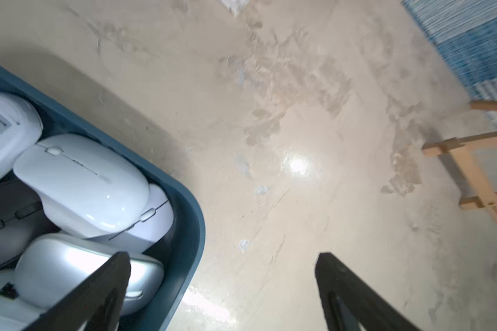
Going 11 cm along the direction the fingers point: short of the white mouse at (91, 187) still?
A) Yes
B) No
B
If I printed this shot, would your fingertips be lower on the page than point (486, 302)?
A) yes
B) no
B
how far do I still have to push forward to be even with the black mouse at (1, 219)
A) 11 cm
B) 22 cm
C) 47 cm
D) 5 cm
D
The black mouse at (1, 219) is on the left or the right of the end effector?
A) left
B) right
A
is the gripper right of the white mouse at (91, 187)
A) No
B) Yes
B
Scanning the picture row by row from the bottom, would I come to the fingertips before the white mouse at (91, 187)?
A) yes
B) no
A
